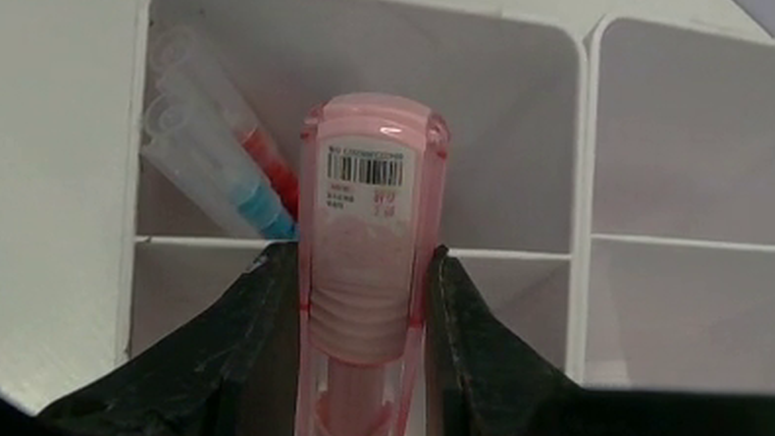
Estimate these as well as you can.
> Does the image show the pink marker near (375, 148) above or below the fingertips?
above
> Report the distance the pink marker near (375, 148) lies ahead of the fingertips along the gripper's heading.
7 millimeters
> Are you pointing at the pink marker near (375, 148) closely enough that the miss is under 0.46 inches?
no
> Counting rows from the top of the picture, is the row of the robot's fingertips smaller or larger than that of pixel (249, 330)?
smaller
